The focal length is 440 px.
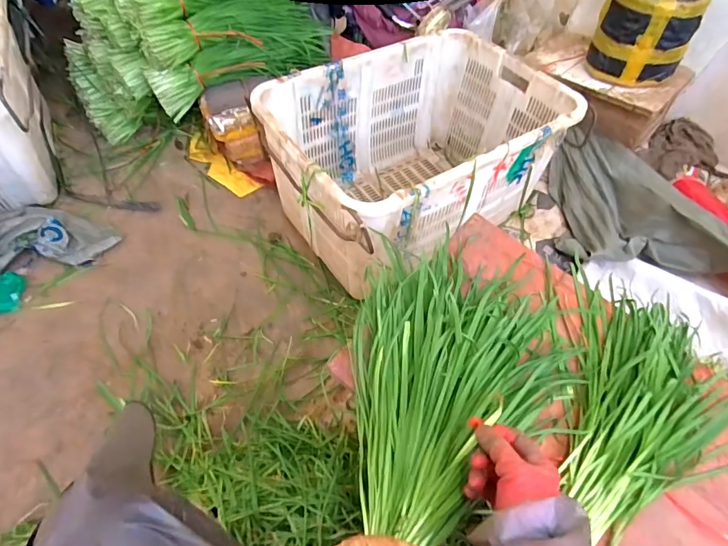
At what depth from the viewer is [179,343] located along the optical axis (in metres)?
0.99

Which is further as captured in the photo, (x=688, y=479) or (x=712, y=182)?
(x=712, y=182)

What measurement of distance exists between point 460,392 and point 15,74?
1173 millimetres

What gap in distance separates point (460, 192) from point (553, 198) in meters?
0.51

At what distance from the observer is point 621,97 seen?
4.007 feet

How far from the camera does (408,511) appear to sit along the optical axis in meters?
0.44

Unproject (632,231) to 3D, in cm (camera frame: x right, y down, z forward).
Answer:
(77.0, -12.0, 126.1)

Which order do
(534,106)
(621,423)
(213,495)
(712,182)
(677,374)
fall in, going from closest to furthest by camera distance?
(621,423)
(677,374)
(213,495)
(534,106)
(712,182)

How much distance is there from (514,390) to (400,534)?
24.1 centimetres

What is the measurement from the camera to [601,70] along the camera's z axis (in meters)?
1.24

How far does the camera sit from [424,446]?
0.48 meters

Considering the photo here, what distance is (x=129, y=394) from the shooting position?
0.92 meters

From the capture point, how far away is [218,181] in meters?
1.28

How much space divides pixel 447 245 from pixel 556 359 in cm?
23.4

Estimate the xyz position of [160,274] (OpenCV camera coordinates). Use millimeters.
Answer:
(-497, 3, 1073)

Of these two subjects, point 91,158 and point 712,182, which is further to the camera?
point 712,182

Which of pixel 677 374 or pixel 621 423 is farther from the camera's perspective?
pixel 677 374

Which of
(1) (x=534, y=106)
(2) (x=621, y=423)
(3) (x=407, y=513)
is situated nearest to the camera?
(3) (x=407, y=513)

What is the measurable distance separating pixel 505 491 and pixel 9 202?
126.1 cm

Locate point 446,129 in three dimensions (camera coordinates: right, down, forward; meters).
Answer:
(0.272, -0.471, 1.445)

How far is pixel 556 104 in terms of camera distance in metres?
1.10

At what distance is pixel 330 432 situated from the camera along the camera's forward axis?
2.786ft

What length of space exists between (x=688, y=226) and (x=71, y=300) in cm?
153.0
